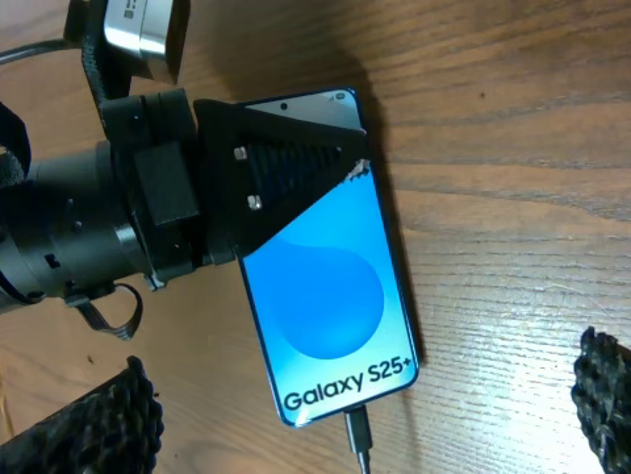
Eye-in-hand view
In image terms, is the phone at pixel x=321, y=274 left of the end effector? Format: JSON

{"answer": true}

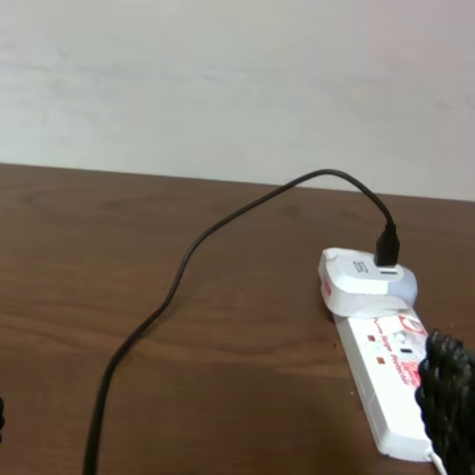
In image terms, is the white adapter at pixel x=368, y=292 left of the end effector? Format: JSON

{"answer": false}

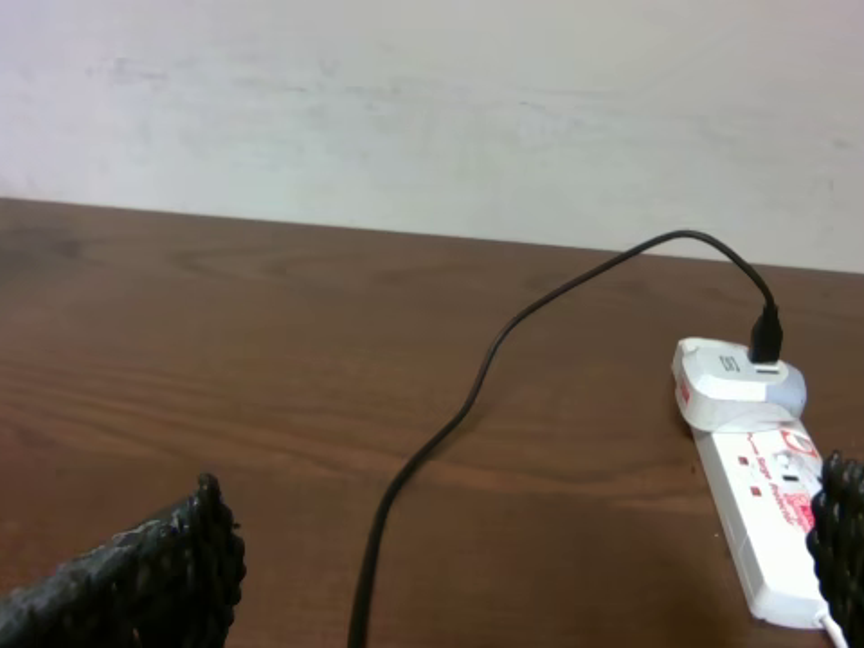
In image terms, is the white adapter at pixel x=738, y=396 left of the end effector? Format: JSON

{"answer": false}

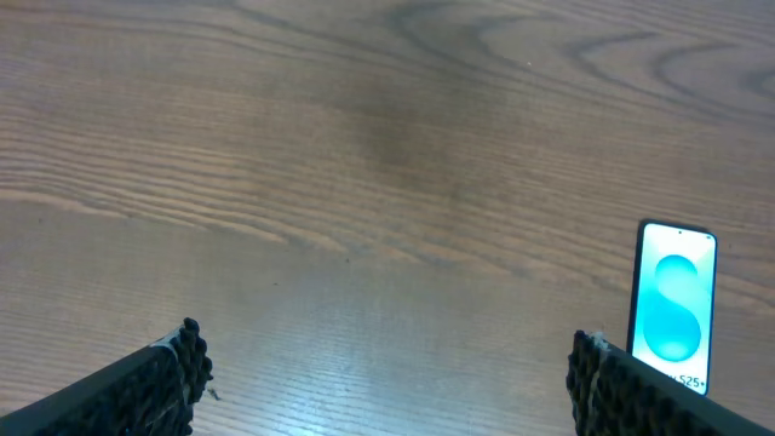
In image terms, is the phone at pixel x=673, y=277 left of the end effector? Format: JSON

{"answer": false}

